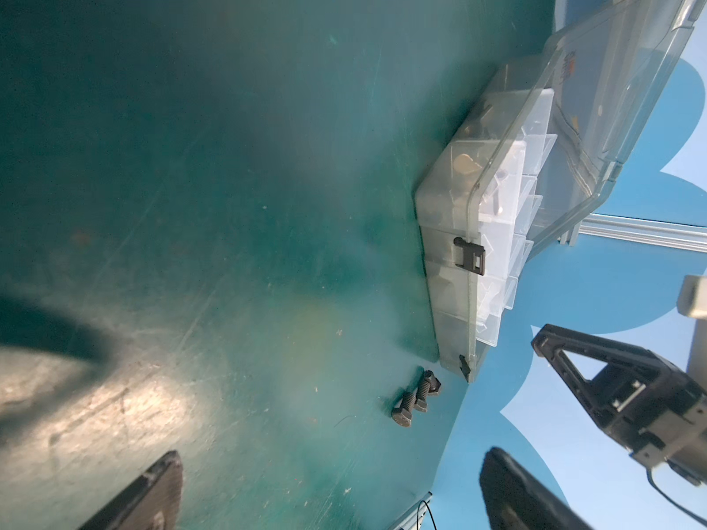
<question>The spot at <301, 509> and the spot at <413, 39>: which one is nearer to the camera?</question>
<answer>The spot at <413, 39>.</answer>
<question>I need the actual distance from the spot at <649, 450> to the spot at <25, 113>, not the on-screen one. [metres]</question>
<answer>Roughly 0.379 m.</answer>
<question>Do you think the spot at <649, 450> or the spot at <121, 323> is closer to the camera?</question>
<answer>The spot at <121, 323>.</answer>
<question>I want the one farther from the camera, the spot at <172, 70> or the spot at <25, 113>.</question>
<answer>The spot at <172, 70>.</answer>
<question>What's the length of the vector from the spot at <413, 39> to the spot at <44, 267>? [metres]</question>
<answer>Roughly 0.199 m.</answer>
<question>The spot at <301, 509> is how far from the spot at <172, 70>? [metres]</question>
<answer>Roughly 0.276 m.</answer>
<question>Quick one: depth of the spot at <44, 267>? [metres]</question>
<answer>Roughly 0.076 m.</answer>
